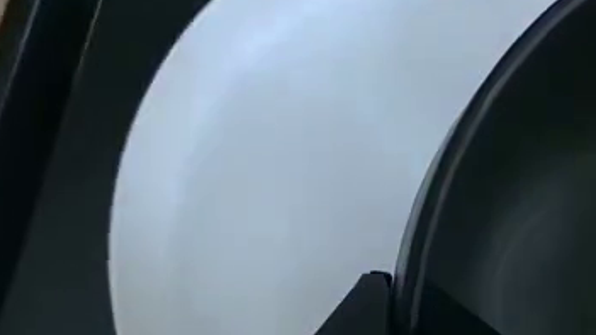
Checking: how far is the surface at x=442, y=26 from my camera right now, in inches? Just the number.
8.8
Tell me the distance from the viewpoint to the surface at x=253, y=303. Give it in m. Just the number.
0.196
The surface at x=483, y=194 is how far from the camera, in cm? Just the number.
12.4
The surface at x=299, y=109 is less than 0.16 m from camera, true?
No.
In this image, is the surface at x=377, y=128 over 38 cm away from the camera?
No.
